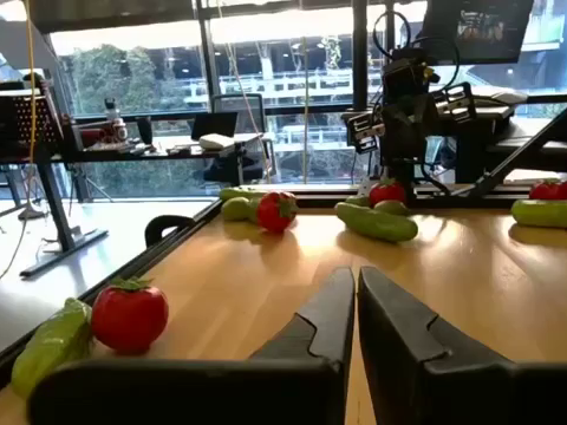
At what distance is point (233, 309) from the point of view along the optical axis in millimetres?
450

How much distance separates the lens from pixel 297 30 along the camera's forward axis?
319.1 centimetres

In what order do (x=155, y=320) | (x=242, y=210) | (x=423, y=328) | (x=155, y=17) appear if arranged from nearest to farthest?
(x=423, y=328) < (x=155, y=320) < (x=242, y=210) < (x=155, y=17)

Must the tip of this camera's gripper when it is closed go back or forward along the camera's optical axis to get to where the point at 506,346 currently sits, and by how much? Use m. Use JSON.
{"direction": "forward", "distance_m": 0.229}

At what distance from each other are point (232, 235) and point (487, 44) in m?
0.997

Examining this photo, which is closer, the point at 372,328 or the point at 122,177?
the point at 372,328

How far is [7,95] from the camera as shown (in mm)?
2319

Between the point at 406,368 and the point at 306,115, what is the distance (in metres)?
3.406

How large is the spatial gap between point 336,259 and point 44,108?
235.1 cm

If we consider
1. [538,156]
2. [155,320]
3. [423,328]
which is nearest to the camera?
[423,328]

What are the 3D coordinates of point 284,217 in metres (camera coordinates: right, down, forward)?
(0.003, 0.009, 0.648)

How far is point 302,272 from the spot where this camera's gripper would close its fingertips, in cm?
41.9

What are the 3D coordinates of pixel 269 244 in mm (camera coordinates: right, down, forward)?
(-20, 52, 623)

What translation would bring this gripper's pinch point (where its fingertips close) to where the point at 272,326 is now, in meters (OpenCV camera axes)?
(-0.032, 0.102, 0.304)

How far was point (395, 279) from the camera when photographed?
478mm

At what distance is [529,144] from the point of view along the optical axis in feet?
2.086

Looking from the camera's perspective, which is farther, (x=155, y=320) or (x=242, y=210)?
(x=242, y=210)

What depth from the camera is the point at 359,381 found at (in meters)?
0.321

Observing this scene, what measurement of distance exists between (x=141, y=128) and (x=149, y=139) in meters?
0.124

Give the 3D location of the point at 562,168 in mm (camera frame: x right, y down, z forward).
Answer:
(672, -107, 853)

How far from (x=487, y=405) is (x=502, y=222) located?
68.2 cm

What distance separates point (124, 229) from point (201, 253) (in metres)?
3.159

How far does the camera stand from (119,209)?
407.1 cm

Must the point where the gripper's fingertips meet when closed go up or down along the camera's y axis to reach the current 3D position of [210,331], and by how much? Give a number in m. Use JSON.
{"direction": "down", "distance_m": 0.107}

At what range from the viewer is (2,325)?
86.36 inches

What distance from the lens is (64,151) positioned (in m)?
2.428

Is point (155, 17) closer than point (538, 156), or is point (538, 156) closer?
point (538, 156)
